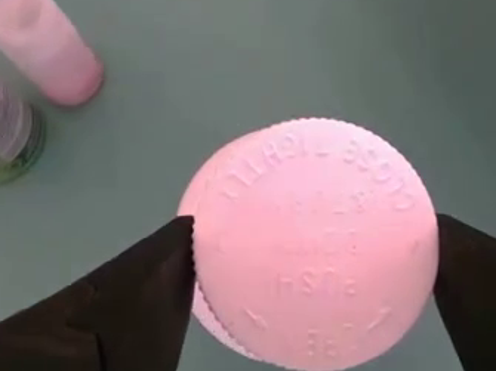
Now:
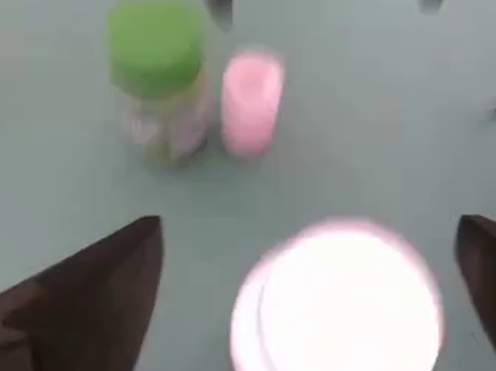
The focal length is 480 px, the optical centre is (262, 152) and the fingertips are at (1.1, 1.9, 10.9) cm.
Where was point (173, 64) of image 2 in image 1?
out of view
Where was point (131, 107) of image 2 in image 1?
out of view
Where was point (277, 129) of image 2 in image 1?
[97, 50]
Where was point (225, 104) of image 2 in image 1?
[10, 55]
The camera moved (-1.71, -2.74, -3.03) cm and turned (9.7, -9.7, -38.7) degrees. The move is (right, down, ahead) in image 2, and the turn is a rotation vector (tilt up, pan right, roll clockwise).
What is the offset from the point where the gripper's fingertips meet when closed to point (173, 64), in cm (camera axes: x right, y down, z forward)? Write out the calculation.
In image 1: out of view, so can't triangulate
Estimated depth ≈ 21.2 cm
Right of the camera = (x - centre x) × depth / focal length = (173 - 262) × 21.2 / 480 = -3.9 cm
Down from the camera = (y - centre y) × depth / focal length = (64 - 152) × 21.2 / 480 = -3.9 cm
Offset = (right, down, depth) - fingertips = (-3.9, -3.9, 21.2) - (1.1, 1.9, 10.9) = (-5.0, -5.8, 10.3) cm
If I closed now, would that point be between the fingertips? no
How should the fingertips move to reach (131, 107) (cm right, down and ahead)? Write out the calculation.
In image 1: out of view, so can't triangulate
Estimated depth ≈ 23.7 cm
Right of the camera = (x - centre x) × depth / focal length = (131 - 262) × 23.7 / 480 = -6.5 cm
Down from the camera = (y - centre y) × depth / focal length = (107 - 152) × 23.7 / 480 = -2.2 cm
Offset = (right, down, depth) - fingertips = (-6.5, -2.2, 23.7) - (1.1, 1.9, 10.9) = (-7.6, -4.1, 12.8) cm
If I closed now, would that point be between the fingertips? no
